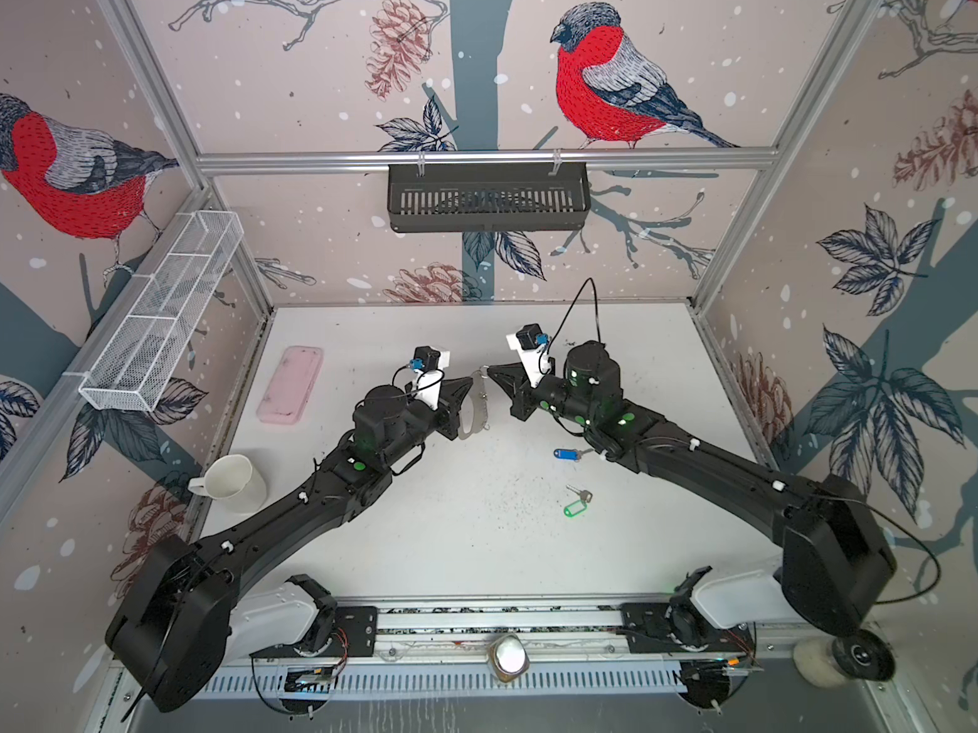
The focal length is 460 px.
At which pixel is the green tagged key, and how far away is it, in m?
(575, 508), 0.883 m
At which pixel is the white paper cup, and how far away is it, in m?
(230, 474), 0.828 m
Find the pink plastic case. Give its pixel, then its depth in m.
(285, 400), 1.030 m
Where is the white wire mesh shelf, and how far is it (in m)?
(183, 274), 0.879 m
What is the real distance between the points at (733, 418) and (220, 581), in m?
1.022
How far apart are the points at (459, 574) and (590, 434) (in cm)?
38.0
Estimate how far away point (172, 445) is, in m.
0.906
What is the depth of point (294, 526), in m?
0.508
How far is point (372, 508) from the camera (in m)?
0.892
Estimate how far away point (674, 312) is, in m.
1.226
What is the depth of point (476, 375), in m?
0.785
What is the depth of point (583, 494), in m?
0.903
